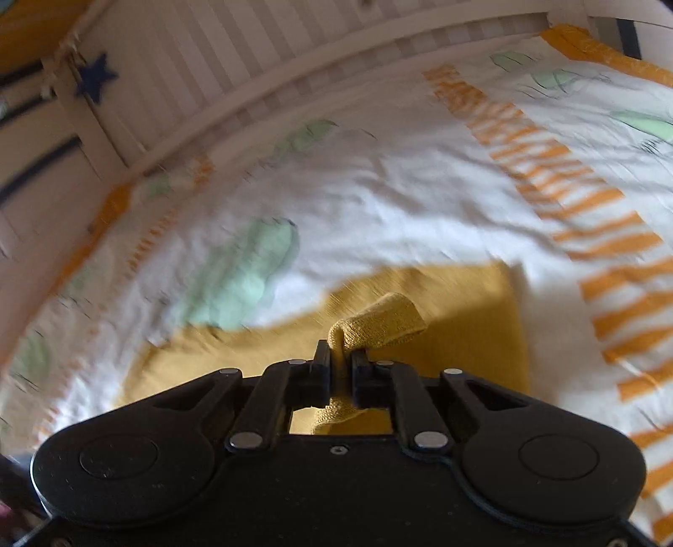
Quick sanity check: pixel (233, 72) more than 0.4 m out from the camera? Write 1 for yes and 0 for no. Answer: 1
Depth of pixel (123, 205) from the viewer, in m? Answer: 0.989 m
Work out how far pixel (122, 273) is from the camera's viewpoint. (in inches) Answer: 26.3 in
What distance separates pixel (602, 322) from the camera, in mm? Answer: 142 mm
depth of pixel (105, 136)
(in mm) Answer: 999 mm
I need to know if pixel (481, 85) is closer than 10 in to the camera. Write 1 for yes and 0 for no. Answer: 0
